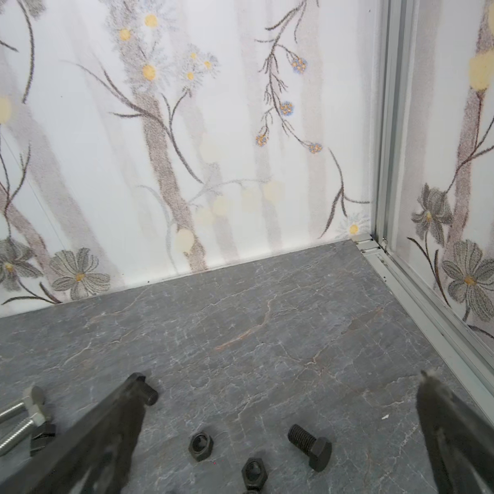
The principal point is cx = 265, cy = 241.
(1) Give me the position of the black nut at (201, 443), taking the gripper's closed fingertip point as the reference, in mm along the camera axes (x right, y up, z backward).
Solution: (-79, -149, -192)
